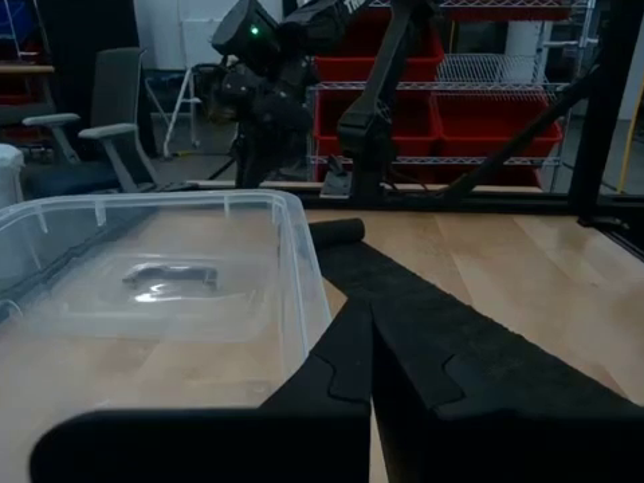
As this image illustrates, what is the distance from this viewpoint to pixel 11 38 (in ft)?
12.862

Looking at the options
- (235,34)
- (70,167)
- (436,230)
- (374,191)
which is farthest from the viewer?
(70,167)

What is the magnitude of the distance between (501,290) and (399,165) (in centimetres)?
167.2

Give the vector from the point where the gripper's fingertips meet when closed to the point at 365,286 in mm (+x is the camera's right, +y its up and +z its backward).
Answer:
(38, -32, -397)

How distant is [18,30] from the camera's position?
3.976 m

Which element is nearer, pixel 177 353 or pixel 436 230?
pixel 177 353

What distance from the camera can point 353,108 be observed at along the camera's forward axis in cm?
72.2

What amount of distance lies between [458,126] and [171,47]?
3.922 metres

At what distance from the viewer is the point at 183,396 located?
34.4cm

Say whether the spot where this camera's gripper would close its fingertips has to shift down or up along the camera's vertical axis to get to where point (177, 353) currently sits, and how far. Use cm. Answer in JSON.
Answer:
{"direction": "down", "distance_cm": 8.2}

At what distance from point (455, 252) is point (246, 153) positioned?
1.023 ft

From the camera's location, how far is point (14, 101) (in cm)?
373.0

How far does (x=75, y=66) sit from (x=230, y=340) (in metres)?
4.313

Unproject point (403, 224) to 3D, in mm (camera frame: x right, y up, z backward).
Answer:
(132, 27, -705)

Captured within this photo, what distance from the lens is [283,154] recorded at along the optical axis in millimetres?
546

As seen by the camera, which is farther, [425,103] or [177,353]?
[425,103]

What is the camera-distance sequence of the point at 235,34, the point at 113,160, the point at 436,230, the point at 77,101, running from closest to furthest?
the point at 235,34 < the point at 436,230 < the point at 113,160 < the point at 77,101

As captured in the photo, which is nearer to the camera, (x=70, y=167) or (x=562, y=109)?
(x=562, y=109)

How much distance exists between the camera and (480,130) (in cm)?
215.7

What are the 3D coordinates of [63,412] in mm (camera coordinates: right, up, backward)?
(-196, -130, -331)

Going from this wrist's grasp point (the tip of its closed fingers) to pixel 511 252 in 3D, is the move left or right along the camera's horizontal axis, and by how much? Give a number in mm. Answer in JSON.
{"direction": "right", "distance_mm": 252}

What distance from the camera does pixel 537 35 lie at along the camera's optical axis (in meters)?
2.390

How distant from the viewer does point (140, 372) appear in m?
0.373

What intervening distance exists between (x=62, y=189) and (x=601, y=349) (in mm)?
2193

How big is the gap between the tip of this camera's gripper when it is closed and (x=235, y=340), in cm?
32.9

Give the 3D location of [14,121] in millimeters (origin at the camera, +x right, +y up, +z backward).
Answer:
(-2227, 869, -3183)

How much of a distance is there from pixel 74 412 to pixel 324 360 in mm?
338
